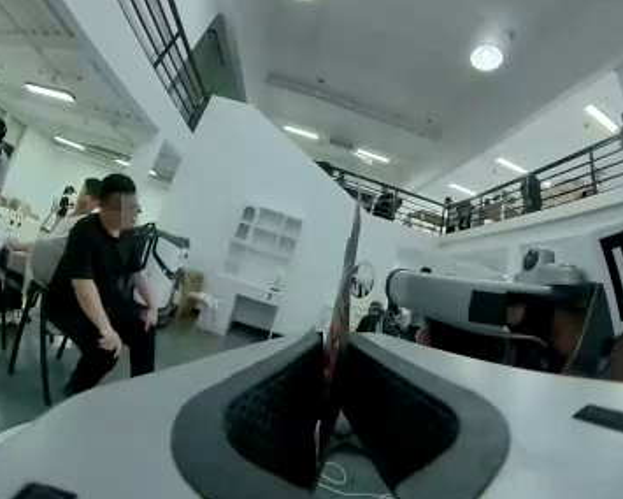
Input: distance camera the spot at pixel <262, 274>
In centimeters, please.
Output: 452.3 cm
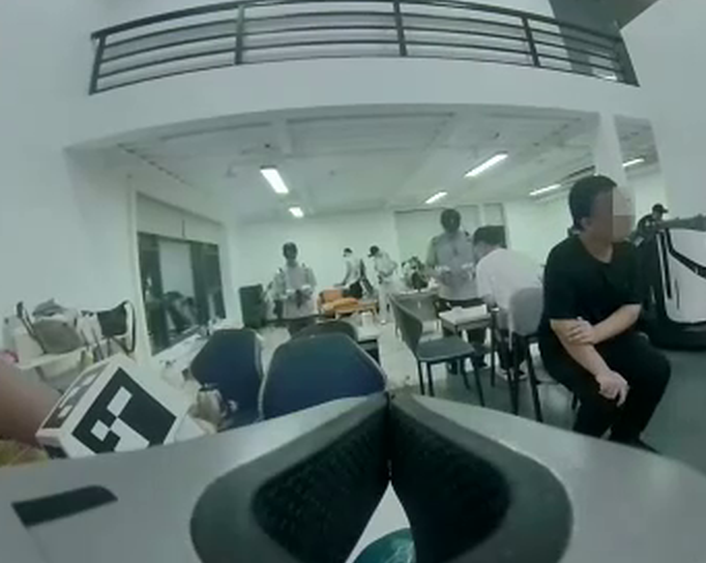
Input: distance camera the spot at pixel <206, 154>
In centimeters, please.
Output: 387.6 cm
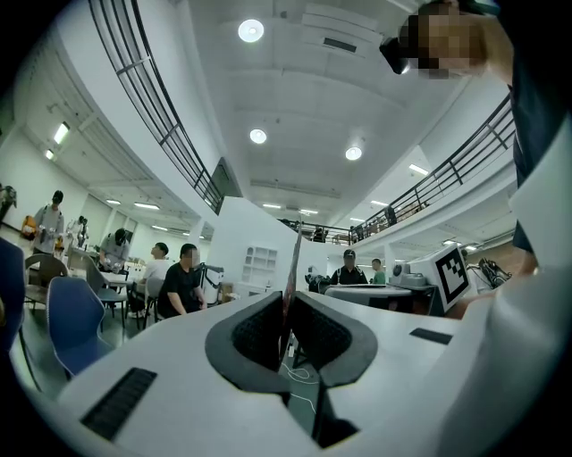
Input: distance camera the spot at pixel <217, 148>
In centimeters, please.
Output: 456.9 cm
